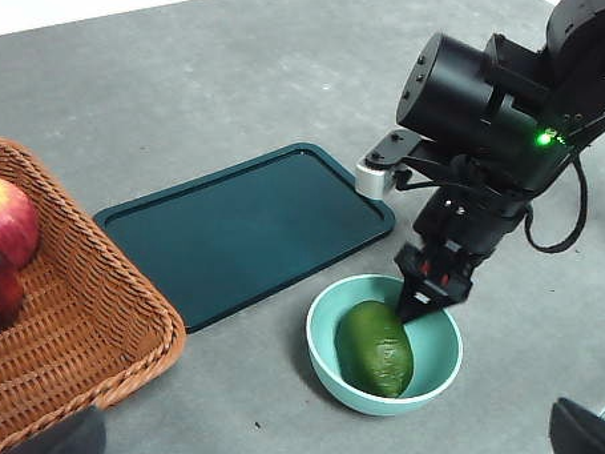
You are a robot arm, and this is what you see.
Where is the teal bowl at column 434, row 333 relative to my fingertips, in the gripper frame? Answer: 82mm to the right, 143mm down and 330mm forward.
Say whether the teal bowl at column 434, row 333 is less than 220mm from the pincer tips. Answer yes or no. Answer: No.
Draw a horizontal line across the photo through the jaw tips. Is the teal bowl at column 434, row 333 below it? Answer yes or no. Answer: No.
